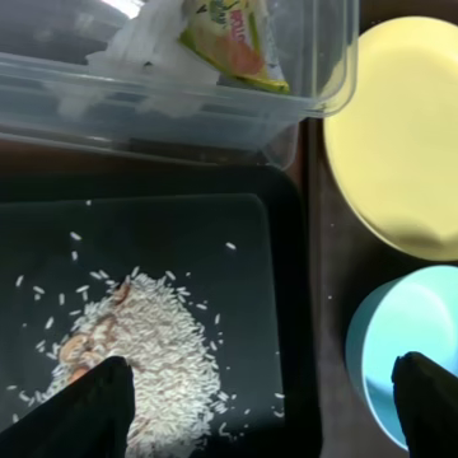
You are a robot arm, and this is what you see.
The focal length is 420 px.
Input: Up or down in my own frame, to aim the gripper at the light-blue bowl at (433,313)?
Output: down
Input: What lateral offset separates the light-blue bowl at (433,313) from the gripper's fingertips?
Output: 12.6 cm right
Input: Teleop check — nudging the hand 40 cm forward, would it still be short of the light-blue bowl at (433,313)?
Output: nope
